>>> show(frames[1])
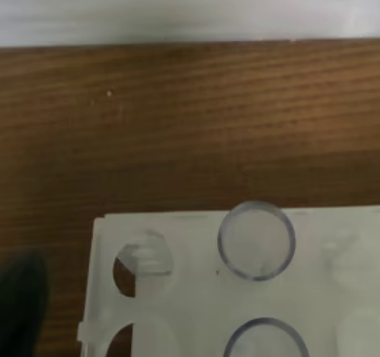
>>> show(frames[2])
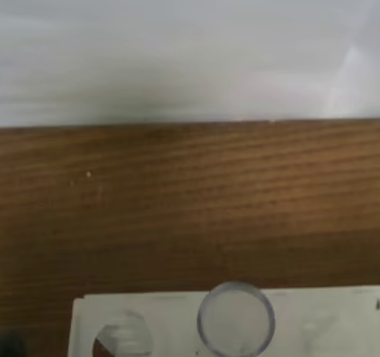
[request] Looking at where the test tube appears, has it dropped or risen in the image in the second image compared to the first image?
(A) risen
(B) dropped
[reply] B
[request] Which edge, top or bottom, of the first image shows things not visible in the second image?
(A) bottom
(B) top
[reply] A
